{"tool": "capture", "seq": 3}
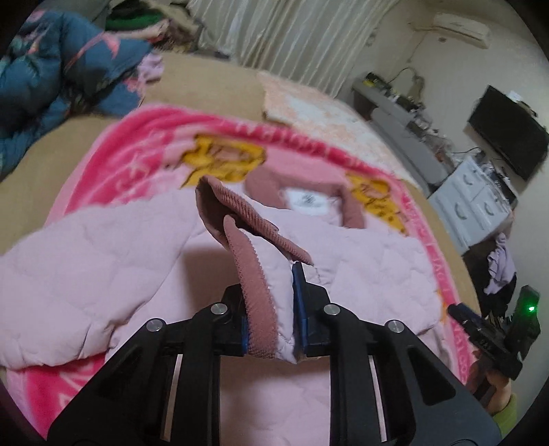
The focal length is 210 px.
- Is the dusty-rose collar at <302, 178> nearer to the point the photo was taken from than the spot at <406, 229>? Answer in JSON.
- {"answer": true}
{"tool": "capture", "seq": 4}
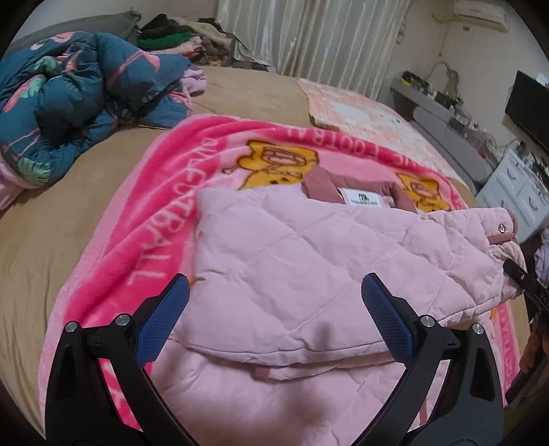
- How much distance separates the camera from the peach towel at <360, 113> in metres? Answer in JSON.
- {"answer_m": 0.875}
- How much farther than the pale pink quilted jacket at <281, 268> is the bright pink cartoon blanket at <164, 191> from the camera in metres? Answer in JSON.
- {"answer_m": 0.119}
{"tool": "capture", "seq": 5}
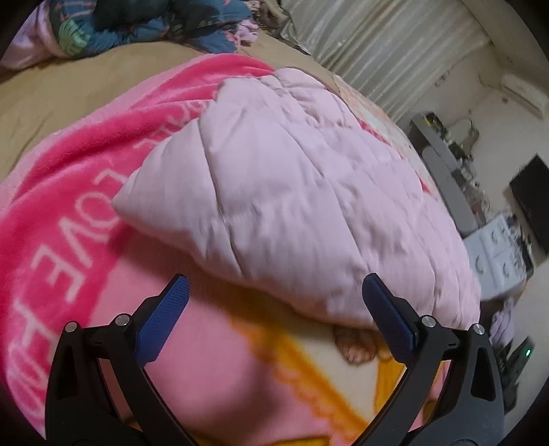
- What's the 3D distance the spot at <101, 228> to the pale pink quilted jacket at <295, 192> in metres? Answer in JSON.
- {"answer_m": 0.145}
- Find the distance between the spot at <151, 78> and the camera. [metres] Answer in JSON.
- {"answer_m": 0.256}
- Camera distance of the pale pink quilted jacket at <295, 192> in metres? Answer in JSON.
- {"answer_m": 0.115}
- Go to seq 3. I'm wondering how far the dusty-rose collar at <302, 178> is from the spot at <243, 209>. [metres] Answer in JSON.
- {"answer_m": 0.317}
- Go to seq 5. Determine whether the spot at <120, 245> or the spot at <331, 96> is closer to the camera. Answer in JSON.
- {"answer": "spot at <120, 245>"}
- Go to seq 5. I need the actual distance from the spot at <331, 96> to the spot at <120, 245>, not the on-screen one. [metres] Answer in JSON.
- {"answer_m": 0.297}
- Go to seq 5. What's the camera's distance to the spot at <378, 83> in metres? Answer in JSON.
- {"answer_m": 1.931}
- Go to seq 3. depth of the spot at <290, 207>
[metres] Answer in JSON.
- {"answer_m": 0.358}
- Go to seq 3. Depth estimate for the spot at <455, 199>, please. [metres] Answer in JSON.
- {"answer_m": 1.073}
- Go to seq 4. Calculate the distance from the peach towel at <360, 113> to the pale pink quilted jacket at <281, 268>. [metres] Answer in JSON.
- {"answer_m": 0.974}
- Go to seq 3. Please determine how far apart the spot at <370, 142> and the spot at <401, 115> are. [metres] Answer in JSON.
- {"answer_m": 1.298}
